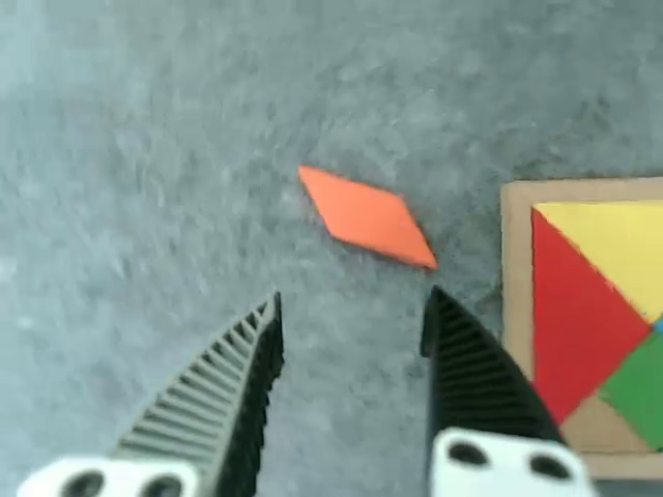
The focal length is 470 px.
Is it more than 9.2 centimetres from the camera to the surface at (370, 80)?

Yep.

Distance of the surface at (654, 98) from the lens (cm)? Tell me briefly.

20 centimetres from the camera.

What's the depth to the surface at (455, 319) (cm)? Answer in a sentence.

It's 11 centimetres away.

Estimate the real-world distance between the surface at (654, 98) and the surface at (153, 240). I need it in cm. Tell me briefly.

Roughly 23 centimetres in a straight line.

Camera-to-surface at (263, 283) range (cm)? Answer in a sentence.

It's about 21 centimetres away.

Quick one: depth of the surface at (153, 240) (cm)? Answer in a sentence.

It's about 22 centimetres away.

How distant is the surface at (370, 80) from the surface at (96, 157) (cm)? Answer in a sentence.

It comes to 14 centimetres.

